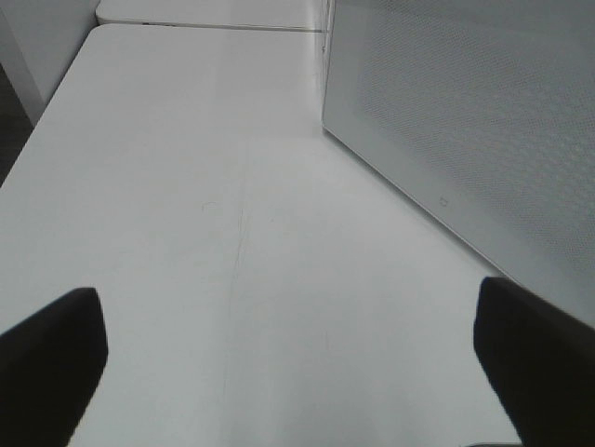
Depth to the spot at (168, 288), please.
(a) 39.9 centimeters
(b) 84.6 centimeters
(a) 39.9 centimeters
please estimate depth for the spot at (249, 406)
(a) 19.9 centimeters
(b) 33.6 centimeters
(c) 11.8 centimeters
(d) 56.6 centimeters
(b) 33.6 centimeters
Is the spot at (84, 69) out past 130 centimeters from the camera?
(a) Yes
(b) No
(b) No
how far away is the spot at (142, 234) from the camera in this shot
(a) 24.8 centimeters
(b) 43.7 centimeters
(b) 43.7 centimeters
